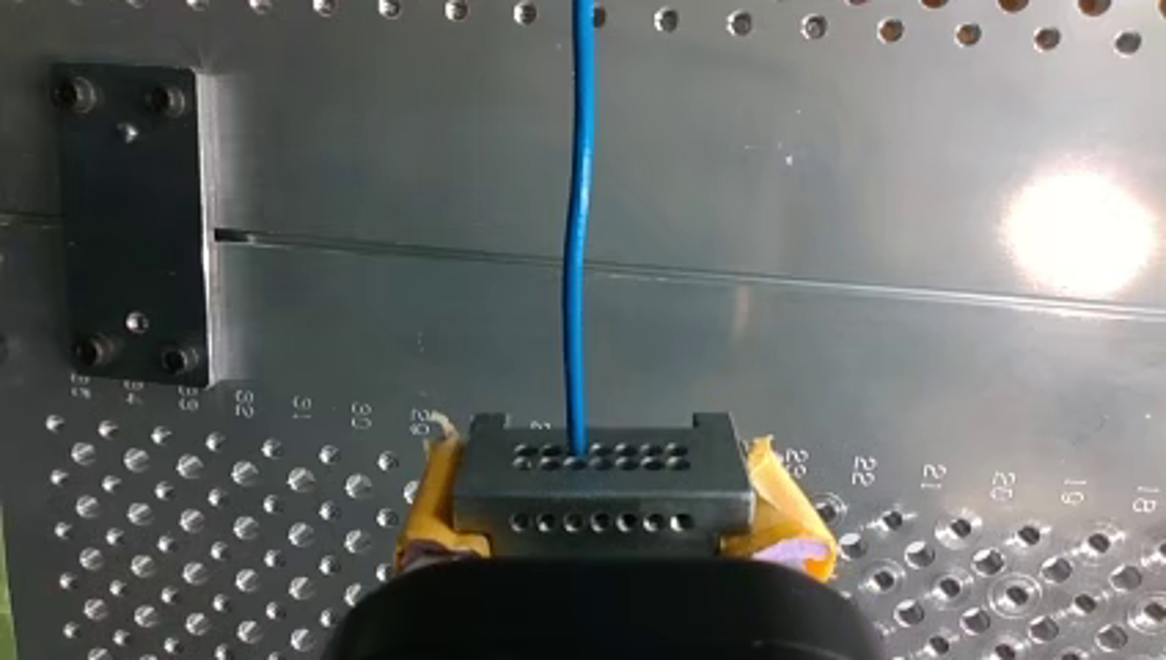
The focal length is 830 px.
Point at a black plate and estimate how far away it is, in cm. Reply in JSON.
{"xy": [136, 229], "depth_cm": 26.3}
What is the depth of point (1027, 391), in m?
0.240
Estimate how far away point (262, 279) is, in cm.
26.5
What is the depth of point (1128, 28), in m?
0.215
